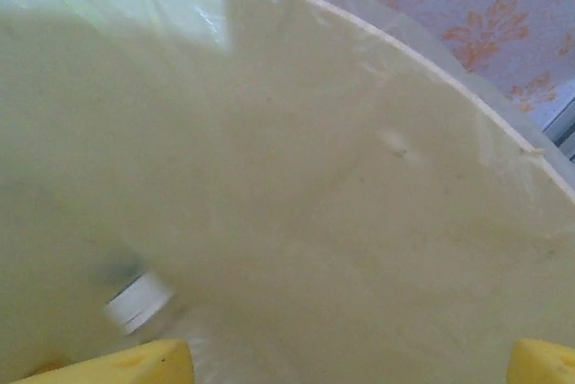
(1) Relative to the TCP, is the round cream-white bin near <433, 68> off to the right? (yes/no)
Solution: yes
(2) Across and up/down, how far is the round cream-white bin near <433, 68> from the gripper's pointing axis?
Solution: 0.022 m right, then 0.053 m up
